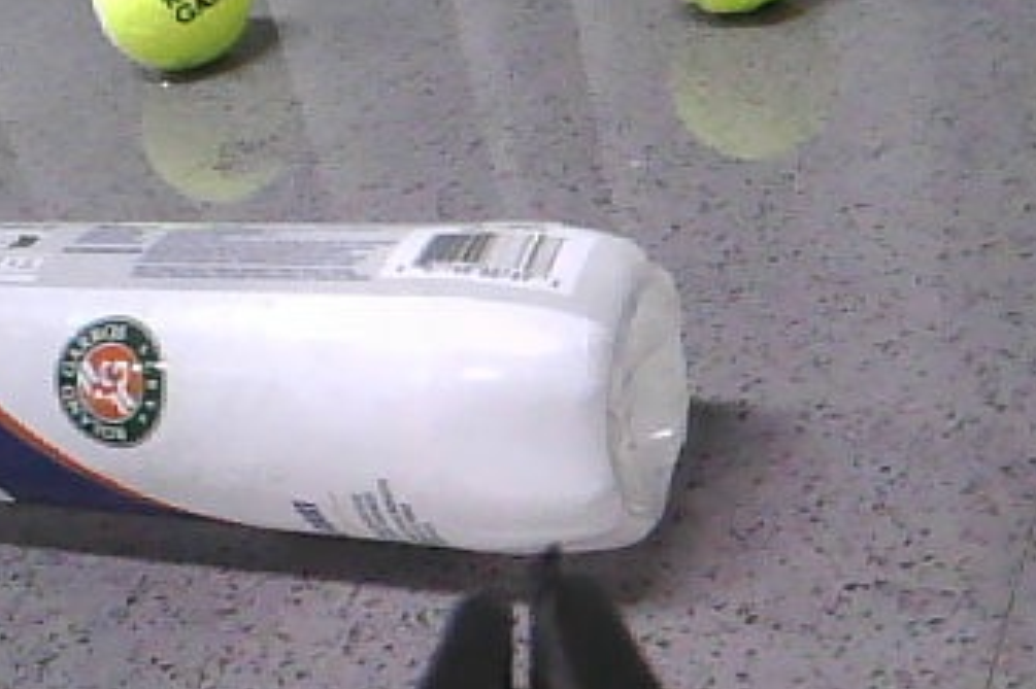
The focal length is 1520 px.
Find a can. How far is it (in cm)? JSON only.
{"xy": [468, 387], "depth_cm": 31.2}
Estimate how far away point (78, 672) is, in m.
0.35
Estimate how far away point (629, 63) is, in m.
0.59
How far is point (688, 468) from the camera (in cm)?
36.8
